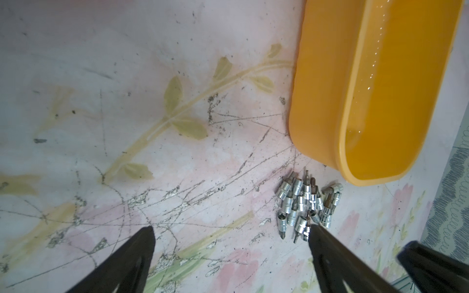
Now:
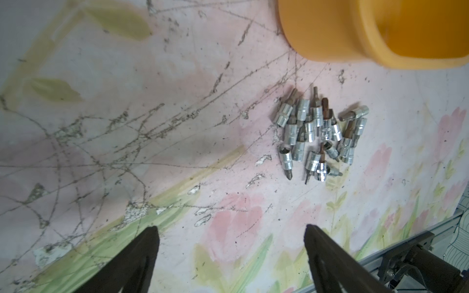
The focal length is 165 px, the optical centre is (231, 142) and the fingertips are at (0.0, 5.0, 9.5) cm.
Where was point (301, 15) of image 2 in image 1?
[305, 137]
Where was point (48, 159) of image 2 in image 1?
[117, 219]
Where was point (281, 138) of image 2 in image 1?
[280, 206]
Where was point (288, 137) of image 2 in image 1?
[285, 206]
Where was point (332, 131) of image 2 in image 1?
[317, 203]
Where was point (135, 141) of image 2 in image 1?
[179, 206]
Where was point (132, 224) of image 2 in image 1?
[159, 273]
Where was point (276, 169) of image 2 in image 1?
[273, 229]
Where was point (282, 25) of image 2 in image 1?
[289, 131]
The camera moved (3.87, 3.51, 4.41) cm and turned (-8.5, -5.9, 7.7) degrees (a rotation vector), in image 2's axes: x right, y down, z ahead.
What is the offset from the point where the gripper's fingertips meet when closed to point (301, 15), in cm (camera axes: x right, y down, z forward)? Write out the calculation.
Match in image 1: (305, 137)
Lens distortion: small, but non-square pixels can throw off triangulation
Depth: about 9.8 cm
Right of the camera: about 4.2 cm
Down from the camera: about -7.1 cm
Offset = (right, down, depth) - fingertips = (4.2, -7.1, 9.8) - (0.0, 5.0, 9.5) = (4.2, -12.1, 0.3) cm
Is that point where the fingertips would close? no
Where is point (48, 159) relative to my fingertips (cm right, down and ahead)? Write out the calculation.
Match in image 1: (117, 219)
Lens distortion: small
Corrected for the turn = (117, 219) rotated by (8.5, 5.9, -7.7) degrees = (154, 199)
Disparity in x = 154 - 48 = 106 px
Pixels from centre = 154 - 231 = -77 px
Depth = (focal length * move right - pixels from centre * move ahead) / disparity = (165 * 3.87 - (-77) * 4.41) / 106 = (638.55 - (-339.57)) / 106 = 978.12 / 106 = 9.2 cm
Right of the camera = (x - centre x) * depth / focal length = (48 - 231) * 9.2 / 165 = -10.2 cm
Down from the camera = (y - centre y) * depth / focal length = (159 - 142) * 9.2 / 165 = 0.9 cm
Offset = (right, down, depth) - fingertips = (-10.2, 0.9, 9.2) - (0.0, 5.0, 9.5) = (-10.2, -4.1, -0.3) cm
Is that point where the fingertips would close? no
